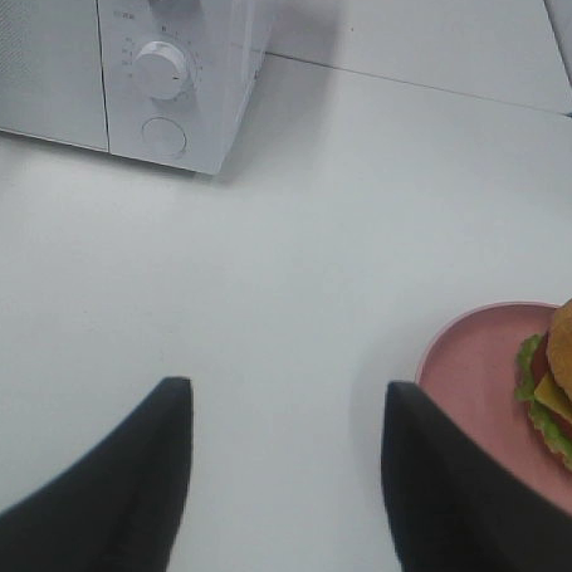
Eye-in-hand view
To be in the horizontal centre of the wrist-camera image, the pink plate at pixel x=467, y=371 would need to be nudged to the left.
Horizontally in the image, the pink plate at pixel x=467, y=371 is, relative to the round button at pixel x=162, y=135, to the right.
Horizontally in the image, the microwave at pixel x=137, y=69 is, relative to the pink plate at pixel x=467, y=371, to the left.
Considering only the image's vertical axis, the way the round button lies from the pink plate at pixel x=467, y=371 is up.
The way the microwave at pixel x=137, y=69 must go, vertically in the frame, to land at the pink plate at pixel x=467, y=371 is down.
